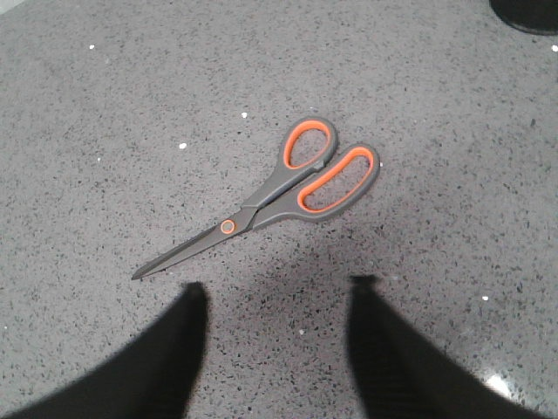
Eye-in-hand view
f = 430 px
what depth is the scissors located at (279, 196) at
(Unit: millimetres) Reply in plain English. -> The scissors located at (279, 196) has a depth from the camera of 324 mm.
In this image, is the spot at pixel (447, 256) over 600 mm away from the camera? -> Nope.
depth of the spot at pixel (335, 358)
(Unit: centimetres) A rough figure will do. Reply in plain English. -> The distance from the camera to the spot at pixel (335, 358) is 28 cm.
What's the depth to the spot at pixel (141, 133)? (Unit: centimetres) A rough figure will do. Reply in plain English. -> The estimated depth of the spot at pixel (141, 133) from the camera is 37 cm.
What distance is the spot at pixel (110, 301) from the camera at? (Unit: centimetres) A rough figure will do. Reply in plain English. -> Looking through the camera, the spot at pixel (110, 301) is about 32 cm away.
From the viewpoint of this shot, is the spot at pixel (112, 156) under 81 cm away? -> Yep.
